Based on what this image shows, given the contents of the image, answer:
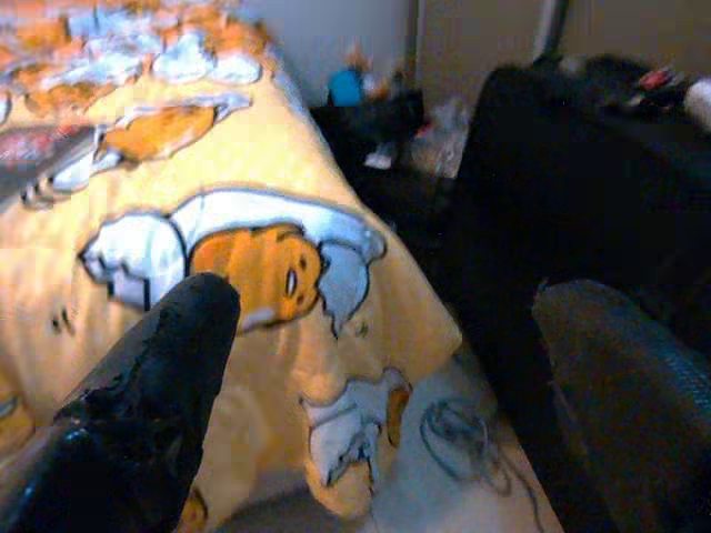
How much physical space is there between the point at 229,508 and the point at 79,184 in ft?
1.371

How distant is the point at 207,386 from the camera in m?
0.076

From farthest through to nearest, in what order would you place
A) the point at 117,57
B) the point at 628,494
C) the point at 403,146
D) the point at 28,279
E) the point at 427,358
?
1. the point at 403,146
2. the point at 117,57
3. the point at 427,358
4. the point at 28,279
5. the point at 628,494

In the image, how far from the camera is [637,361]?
0.227ft

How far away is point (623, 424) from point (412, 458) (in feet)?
2.782

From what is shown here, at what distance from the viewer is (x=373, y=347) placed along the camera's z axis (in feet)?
1.851

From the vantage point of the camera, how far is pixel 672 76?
0.605 meters

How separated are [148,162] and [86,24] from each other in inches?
28.30

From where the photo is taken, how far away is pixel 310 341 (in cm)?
48.2

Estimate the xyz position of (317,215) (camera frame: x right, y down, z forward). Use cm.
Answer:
(-3.9, -4.6, 46.0)

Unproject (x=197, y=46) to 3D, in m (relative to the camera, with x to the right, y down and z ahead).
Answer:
(-0.285, -0.388, 0.808)

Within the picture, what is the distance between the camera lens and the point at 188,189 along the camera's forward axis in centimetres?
44.7

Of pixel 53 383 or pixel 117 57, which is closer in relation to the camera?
pixel 53 383

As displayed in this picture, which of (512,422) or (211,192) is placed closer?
(211,192)

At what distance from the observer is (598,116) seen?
0.548m

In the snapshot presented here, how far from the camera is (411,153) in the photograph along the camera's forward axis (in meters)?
1.190

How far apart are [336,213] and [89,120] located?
0.345m

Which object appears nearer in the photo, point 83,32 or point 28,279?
point 28,279

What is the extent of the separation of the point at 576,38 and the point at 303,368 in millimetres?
892

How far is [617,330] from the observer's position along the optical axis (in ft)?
0.246

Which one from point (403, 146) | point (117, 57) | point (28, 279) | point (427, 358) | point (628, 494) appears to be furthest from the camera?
point (403, 146)

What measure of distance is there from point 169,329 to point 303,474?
591 mm

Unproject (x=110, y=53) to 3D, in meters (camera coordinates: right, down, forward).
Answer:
(-0.439, -0.372, 0.803)
